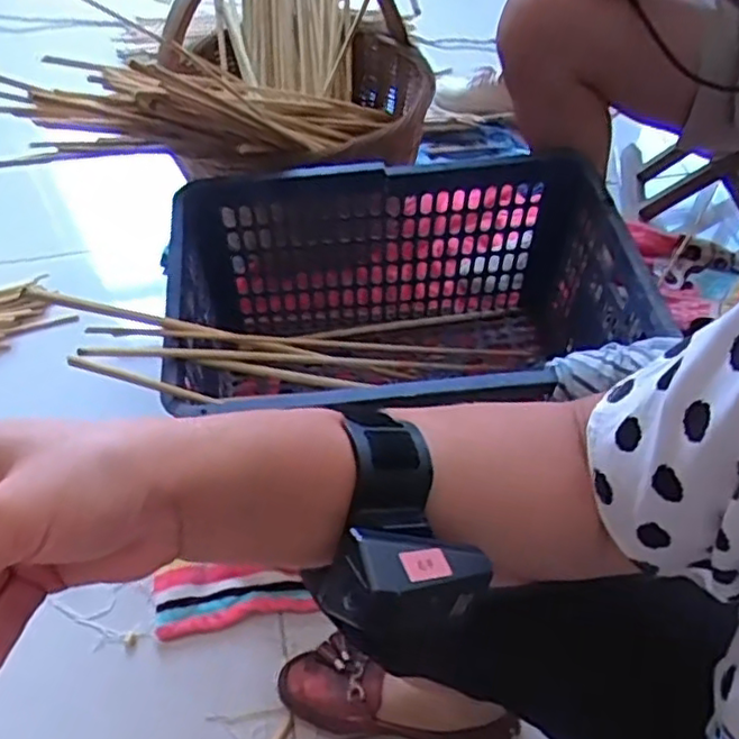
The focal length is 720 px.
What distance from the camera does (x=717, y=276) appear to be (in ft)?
3.593

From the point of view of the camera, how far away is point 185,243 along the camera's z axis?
778 mm

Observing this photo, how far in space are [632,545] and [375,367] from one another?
55.8 centimetres

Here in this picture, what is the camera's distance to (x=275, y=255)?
910 mm

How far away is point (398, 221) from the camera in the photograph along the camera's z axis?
890mm

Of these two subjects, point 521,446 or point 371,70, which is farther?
point 371,70

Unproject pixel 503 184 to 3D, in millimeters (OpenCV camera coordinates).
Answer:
(162, -223, 872)

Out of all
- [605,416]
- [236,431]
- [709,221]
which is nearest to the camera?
[236,431]

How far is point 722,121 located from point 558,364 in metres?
0.438

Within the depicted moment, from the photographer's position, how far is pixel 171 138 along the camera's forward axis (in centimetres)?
77.7

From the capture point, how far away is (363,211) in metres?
0.872

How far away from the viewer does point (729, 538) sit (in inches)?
11.71

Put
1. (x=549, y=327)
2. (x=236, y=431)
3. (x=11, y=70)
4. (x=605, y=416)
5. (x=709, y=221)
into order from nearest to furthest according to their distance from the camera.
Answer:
(x=236, y=431) → (x=605, y=416) → (x=549, y=327) → (x=709, y=221) → (x=11, y=70)

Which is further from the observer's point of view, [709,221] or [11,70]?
[11,70]

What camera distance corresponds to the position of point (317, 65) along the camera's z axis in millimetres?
1084

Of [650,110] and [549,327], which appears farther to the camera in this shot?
[549,327]

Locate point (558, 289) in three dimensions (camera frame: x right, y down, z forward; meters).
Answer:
(0.259, -0.110, 0.987)

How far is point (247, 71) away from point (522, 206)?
0.478 m

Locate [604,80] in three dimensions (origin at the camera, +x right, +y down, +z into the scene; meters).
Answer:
(0.249, -0.306, 0.764)

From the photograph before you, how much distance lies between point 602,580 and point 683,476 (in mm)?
96

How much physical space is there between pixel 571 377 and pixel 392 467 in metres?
0.393

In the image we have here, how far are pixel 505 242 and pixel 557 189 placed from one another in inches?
4.55

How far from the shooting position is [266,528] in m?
0.287
